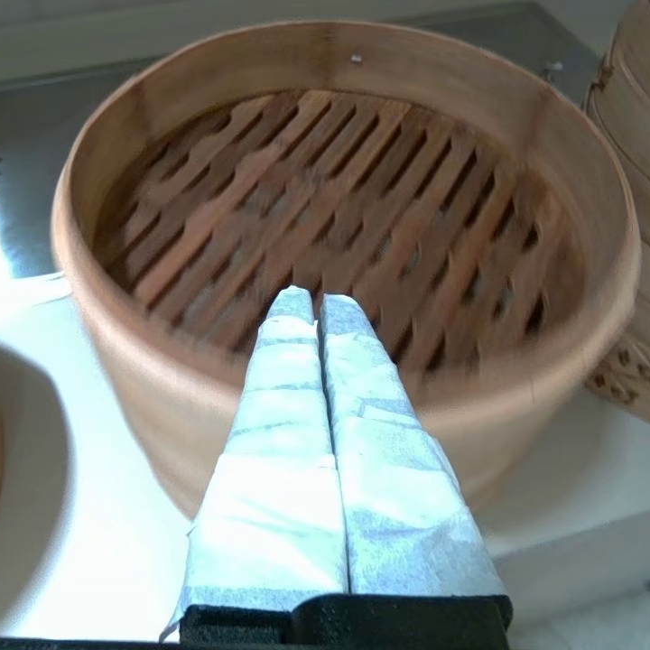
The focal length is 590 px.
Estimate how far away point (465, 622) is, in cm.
6.4
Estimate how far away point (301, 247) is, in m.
0.295
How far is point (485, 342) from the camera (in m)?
0.260
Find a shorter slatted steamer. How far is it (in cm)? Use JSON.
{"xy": [324, 156], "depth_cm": 33.7}
